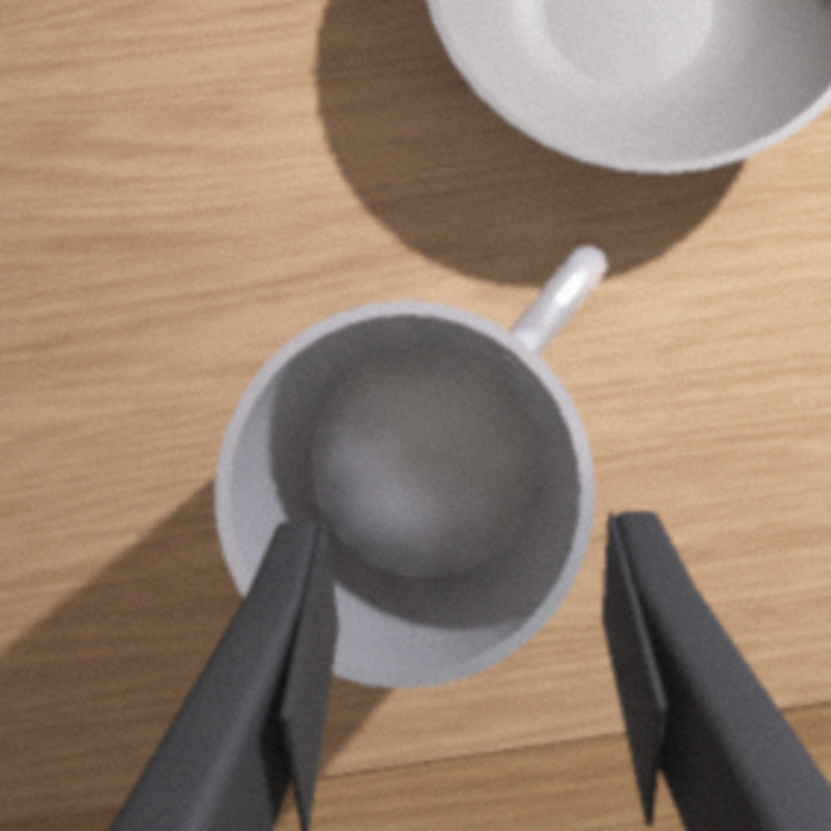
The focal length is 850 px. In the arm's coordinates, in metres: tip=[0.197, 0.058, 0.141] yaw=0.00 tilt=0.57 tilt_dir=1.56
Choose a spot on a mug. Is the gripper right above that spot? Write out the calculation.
Mug: at (421, 477)
Spot straight below the gripper: (464, 493)
Gap right in the image ≈ -0.014 m
Gap up in the image ≈ 0.006 m
Image right, in the arm's axes = (cos(yaw), sin(yaw)) = (cos(0.00), sin(0.00)) = (1.000, 0.000)
Image up, in the arm's axes = (-sin(yaw), cos(yaw)) = (0.000, 1.000)
Move = gap right · image right + gap up · image up = -0.014 · (1.000, 0.000) + 0.006 · (0.000, 1.000) = (-0.014, 0.006) m
Target = tip + move = (0.197, 0.058) + (-0.014, 0.006) = (0.183, 0.064) m
Length of the move = √((-0.014)² + 0.006²) = 0.015 m
Lined up (within 0.02 m)? 0.015 < 0.02, so yes
